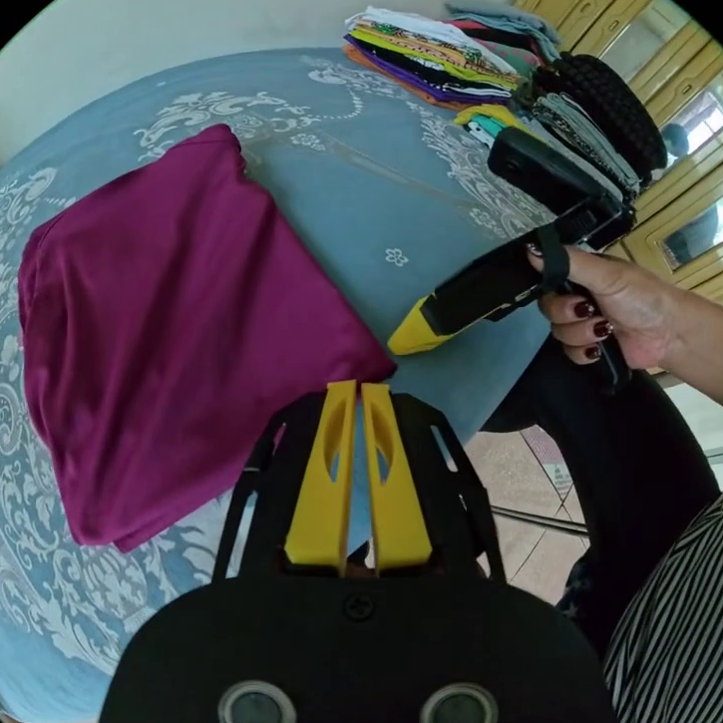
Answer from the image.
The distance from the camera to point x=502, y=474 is 62.2 in.
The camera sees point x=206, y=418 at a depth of 12.4 in.
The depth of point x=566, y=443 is 21.1 in.
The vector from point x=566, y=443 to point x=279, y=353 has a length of 25.3 in.
